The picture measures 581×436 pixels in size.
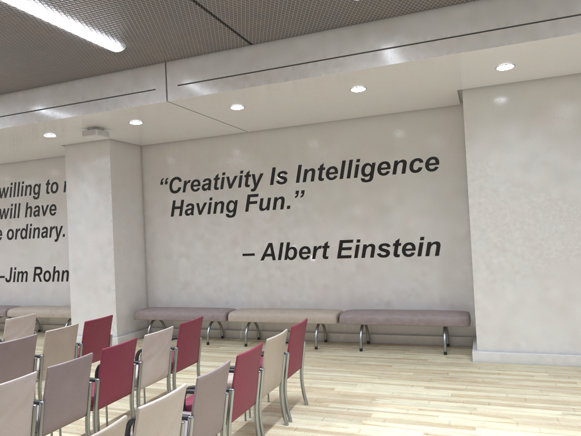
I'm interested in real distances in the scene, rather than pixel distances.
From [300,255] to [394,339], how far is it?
1.97 m

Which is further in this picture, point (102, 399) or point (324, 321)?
point (324, 321)

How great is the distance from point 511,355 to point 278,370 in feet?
11.1

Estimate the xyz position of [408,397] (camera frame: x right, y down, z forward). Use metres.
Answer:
(1.22, 1.86, 5.23)

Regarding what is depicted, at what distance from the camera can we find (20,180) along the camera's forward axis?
34.5ft

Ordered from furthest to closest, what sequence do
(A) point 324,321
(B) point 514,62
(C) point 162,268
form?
(C) point 162,268
(A) point 324,321
(B) point 514,62

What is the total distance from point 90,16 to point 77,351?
3.52 m

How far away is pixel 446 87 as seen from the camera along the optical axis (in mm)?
6376

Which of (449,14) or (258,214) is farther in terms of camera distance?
(258,214)

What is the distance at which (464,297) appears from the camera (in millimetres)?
7328

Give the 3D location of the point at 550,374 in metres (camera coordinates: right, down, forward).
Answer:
(2.98, 1.79, 5.76)

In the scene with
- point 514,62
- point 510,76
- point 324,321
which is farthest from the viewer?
point 324,321

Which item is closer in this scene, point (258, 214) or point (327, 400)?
point (327, 400)

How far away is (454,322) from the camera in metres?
6.83

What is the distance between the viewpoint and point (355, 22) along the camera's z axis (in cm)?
546

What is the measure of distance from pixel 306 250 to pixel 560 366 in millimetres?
3898

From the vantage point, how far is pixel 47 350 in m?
5.16

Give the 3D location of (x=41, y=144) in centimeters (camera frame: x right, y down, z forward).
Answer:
(-434, -129, 877)

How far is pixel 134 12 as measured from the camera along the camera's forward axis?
16.2 ft

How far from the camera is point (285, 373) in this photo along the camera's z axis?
4.72 metres

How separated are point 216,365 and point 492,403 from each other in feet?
11.7

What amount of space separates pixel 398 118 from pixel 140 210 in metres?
4.89

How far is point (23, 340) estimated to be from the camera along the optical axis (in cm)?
482
